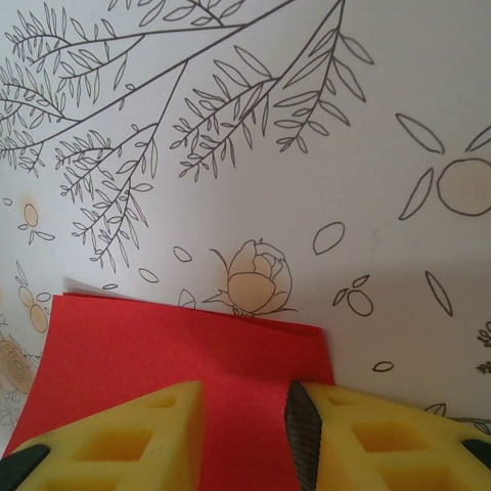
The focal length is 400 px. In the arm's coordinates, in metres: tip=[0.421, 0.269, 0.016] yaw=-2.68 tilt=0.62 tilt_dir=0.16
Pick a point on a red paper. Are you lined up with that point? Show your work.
Red paper: at (114, 350)
Spot straight below the gripper: (263, 389)
Offset right in the image ≈ -0.054 m
Offset up in the image ≈ -0.005 m (measured in the arm's xy plane; from this camera angle, the point appears above the landing spot)
Image right, in the arm's axes = (cos(yaw), sin(yaw)) = (cos(-2.68), sin(-2.68)) = (-0.895, -0.445)
Image up, in the arm's axes = (-sin(yaw), cos(yaw)) = (0.445, -0.895)
Move = offset right × image right + offset up × image up = -0.054 × (-0.895, -0.445) + (-0.005) × (0.445, -0.895) = (0.046, 0.029) m
Target = tip + move = (0.421, 0.269) + (0.046, 0.029) = (0.467, 0.298) m
Length of the move = √(0.046² + 0.029²) = 0.054 m
Lined up (within 0.02 m)? 0.054 ≥ 0.02, so no
